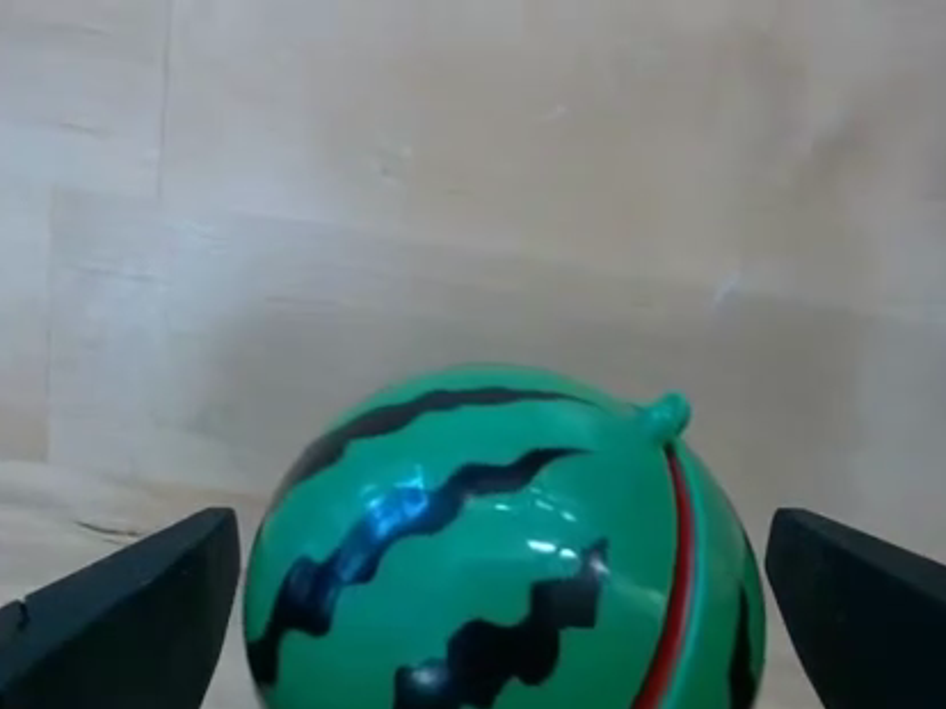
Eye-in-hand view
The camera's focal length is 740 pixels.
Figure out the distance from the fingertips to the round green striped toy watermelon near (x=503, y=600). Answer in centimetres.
3.2 cm, roughly.
